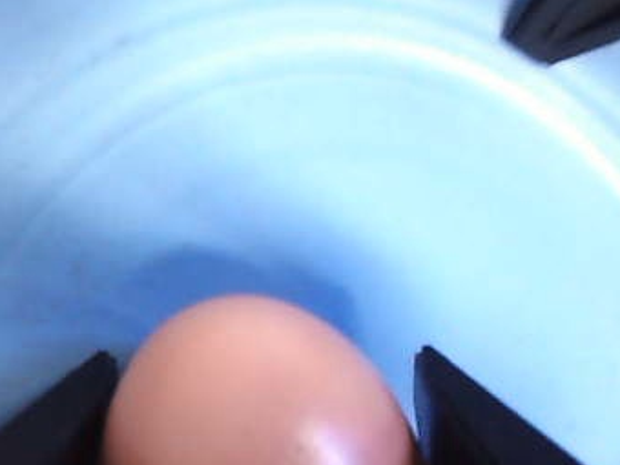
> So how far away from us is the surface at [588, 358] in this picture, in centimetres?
16.5 centimetres.
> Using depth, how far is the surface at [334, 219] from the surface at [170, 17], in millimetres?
48 millimetres.
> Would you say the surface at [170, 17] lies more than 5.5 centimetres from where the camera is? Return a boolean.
True
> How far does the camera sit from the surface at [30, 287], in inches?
5.5 inches.
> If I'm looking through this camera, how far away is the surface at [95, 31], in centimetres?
13.0 centimetres.
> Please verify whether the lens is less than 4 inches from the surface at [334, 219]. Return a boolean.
False
